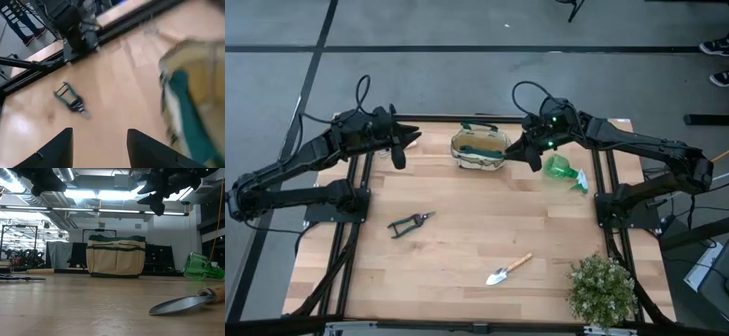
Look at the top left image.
end effector lateral offset to the shears at <69, 97>:
5.6 centimeters to the left
forward gap from the gripper tips along the tool axis to the shears at <69, 97>:
42.4 centimeters
